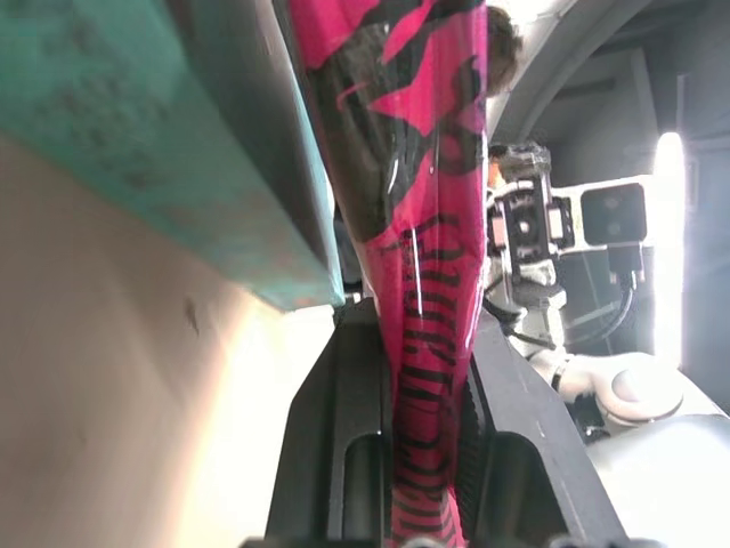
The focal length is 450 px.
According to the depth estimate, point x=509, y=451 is 5.9 cm from the camera.
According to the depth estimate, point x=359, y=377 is 6.7 cm from the camera.
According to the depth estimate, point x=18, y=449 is 6.9 cm from the camera.
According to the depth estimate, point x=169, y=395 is 10.5 cm from the camera.
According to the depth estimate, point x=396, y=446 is 6.9 cm from the camera.
